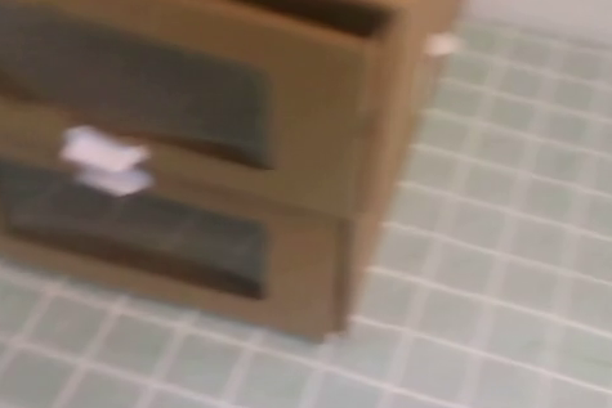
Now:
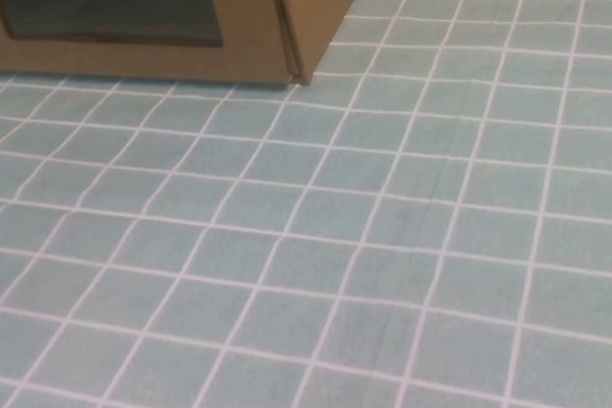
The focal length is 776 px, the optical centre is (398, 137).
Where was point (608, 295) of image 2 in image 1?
out of view
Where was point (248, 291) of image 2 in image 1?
out of view
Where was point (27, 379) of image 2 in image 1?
out of view
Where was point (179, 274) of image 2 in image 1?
out of view
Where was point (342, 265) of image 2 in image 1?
out of view
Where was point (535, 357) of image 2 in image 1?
out of view
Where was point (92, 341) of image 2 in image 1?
out of view
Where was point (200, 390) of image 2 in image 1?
out of view
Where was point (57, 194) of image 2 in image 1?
out of view
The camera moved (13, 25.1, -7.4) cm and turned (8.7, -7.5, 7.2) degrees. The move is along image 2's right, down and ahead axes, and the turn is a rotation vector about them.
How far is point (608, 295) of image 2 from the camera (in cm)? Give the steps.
Match in image 1: out of view, so can't triangulate
Depth by eye ≈ 39.4 cm
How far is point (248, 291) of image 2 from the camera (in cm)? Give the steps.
Match in image 1: out of view, so can't triangulate
Depth by eye ≈ 42.7 cm
